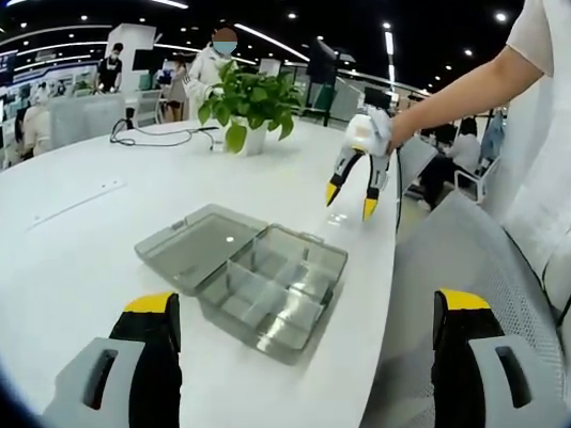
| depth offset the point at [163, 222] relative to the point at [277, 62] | -180.1 in |
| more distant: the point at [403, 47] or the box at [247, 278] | The point at [403, 47] |
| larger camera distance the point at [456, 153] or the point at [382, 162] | The point at [456, 153] |
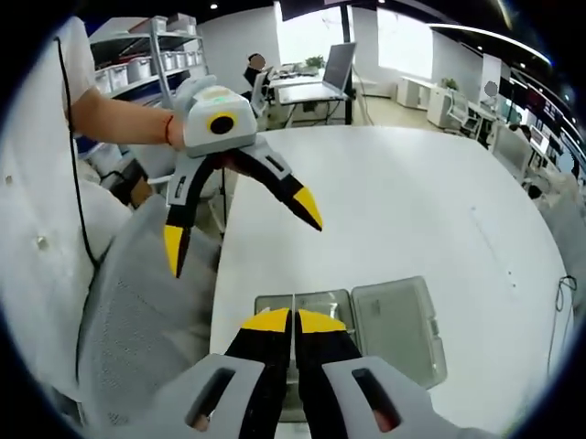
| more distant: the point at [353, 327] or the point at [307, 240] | The point at [307, 240] |
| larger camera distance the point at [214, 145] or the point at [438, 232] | The point at [438, 232] |
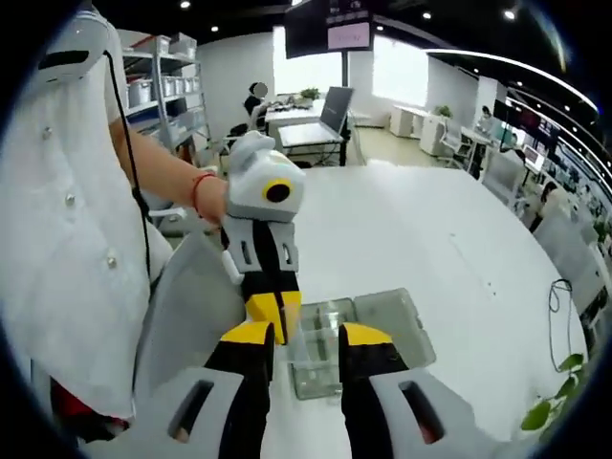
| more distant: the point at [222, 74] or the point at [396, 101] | The point at [396, 101] |
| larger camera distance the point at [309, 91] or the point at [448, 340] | The point at [309, 91] |
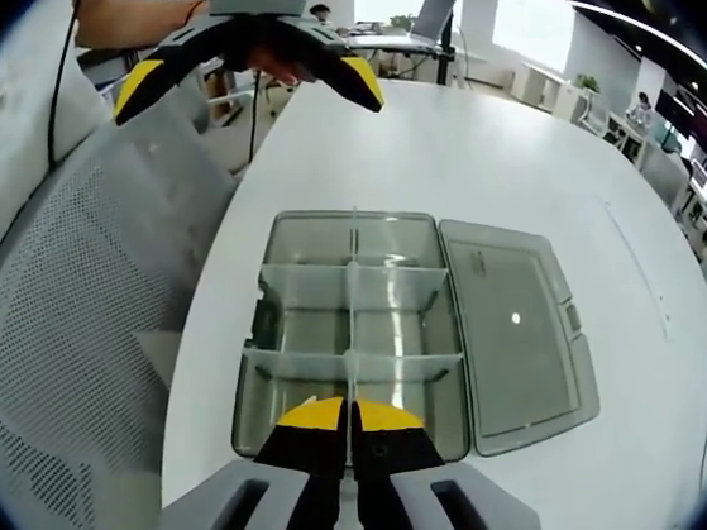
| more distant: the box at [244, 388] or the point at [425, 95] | The point at [425, 95] |
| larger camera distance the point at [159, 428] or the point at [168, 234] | The point at [168, 234] |
